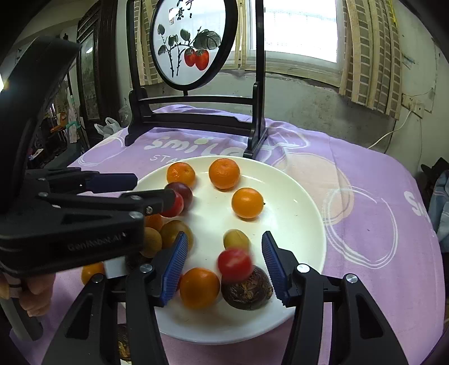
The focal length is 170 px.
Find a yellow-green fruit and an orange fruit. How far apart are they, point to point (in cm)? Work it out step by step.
Yellow-green fruit: pixel (234, 238), depth ≈ 17.3 cm
Orange fruit: pixel (223, 170), depth ≈ 24.1 cm
Difference in the image plane ≈ 7.9 cm
Depth difference = 24.1 − 17.3 = 6.8 cm
Straight-line distance = √(difference in the image plane² + depth difference²) = √(7.9² + 6.8²) = 10.4 cm
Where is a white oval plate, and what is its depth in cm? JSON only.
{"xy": [292, 217], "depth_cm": 20.9}
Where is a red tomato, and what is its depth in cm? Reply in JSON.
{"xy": [236, 267], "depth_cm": 11.8}
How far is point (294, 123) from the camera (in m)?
0.864
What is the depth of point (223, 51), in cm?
21.4
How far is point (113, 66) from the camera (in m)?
0.935
